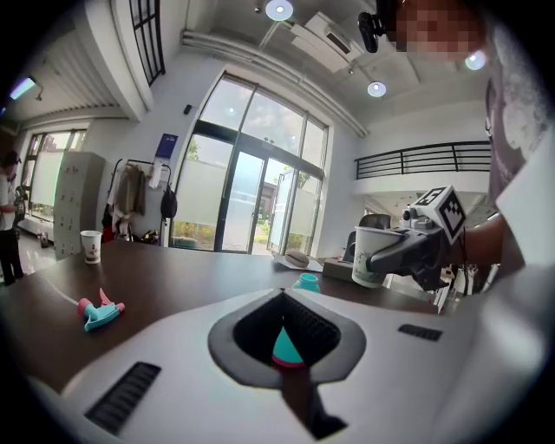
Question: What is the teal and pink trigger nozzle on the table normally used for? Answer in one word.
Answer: Spraying

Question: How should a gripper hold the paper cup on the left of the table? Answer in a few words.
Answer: Gently, upright, without squeezing hard.

Question: For this image, determine the depth of point column 251, row 266.
Answer: About 54.7 cm.

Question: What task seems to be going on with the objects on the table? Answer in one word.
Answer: Grasping

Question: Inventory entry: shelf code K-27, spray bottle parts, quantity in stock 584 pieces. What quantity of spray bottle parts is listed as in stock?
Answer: The listed stock is 584 pieces.

Question: How far are the container at pixel column 305, row 282 and point column 301, row 146 from each other?
Answer: approx 374.3 cm

